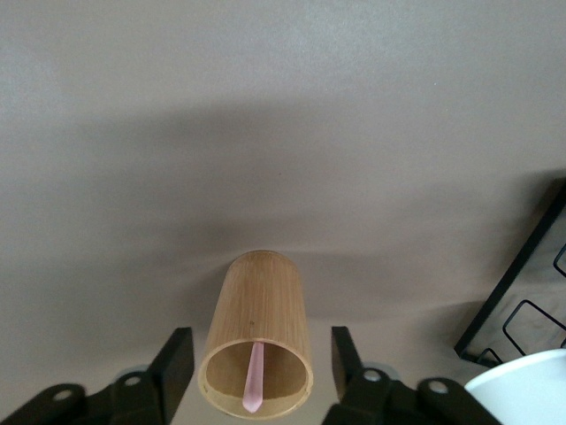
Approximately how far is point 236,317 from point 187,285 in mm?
126

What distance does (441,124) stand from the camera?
0.301 m

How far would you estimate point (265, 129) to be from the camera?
30.1 cm

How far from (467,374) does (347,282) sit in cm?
20.5

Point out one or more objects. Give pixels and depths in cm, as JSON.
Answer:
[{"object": "chopstick", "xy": [255, 379], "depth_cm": 18.9}]

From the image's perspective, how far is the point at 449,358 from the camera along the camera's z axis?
40.1 centimetres

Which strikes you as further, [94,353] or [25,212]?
[94,353]

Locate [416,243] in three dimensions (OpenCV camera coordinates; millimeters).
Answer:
(132, 29, 344)

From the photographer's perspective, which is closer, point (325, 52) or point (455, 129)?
point (325, 52)

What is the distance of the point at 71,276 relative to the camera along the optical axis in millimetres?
354

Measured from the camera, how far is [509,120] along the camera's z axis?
0.300 metres

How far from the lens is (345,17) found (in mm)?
269

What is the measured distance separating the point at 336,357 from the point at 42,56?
319 mm

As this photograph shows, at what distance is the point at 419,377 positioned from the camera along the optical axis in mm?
413

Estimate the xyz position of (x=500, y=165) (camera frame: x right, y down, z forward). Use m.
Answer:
(0.200, -0.045, 0.315)

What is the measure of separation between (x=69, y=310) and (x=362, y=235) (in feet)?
1.061

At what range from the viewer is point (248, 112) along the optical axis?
11.62 inches

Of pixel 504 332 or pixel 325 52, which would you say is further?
pixel 504 332
